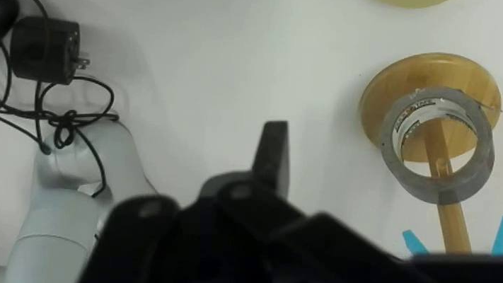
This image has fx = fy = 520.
**Question:** The gray tape — how wide is it in reality (inches)?
**Answer:** 3.9

**Question:** What's the z-distance of the gray tape from the camera (inches)?
**Answer:** 20.0

